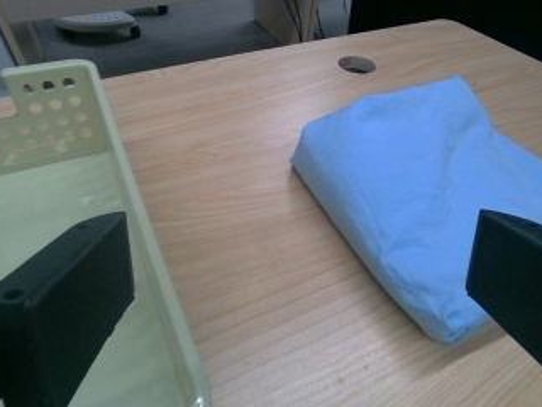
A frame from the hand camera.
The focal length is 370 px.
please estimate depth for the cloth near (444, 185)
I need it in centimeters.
~27.8 centimeters.
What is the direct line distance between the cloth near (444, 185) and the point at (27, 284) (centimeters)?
~27.8 centimeters.
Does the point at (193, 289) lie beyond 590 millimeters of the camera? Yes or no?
No.
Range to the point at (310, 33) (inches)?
~65.8 inches.
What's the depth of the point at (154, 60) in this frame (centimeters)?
~172.5 centimeters.
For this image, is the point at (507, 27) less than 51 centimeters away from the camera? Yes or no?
No.
